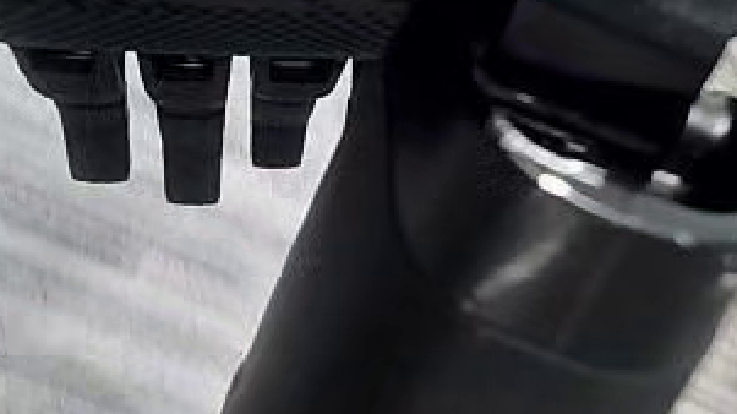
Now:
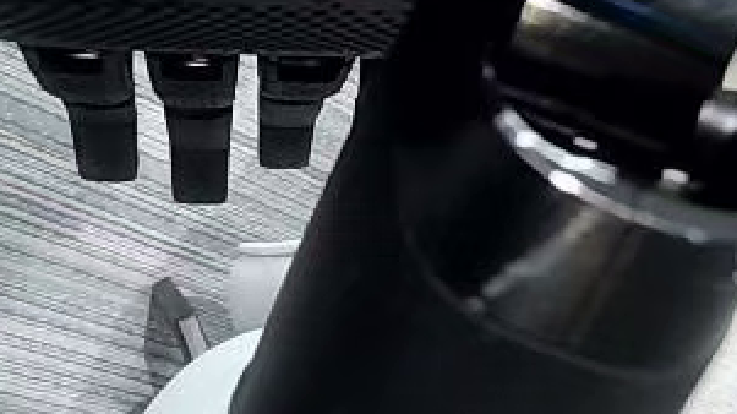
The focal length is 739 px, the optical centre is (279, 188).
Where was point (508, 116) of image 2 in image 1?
moved
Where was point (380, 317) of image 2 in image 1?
on the gripper
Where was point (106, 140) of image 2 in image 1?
on the gripper
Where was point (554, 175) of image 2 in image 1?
moved
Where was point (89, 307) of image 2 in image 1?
out of view
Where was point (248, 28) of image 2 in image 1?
on the gripper
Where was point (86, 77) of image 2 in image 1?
on the gripper
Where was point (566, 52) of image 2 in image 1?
on the gripper
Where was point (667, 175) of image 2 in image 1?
on the gripper
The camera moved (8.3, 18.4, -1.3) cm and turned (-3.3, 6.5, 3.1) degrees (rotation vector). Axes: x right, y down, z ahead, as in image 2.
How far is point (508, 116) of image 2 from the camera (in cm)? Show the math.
In image 1: it moved, so can't triangulate
Estimated depth ≈ 6.7 cm
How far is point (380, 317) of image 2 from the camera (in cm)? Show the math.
In image 1: it moves with the camera, so can't triangulate
Estimated depth ≈ 7.5 cm
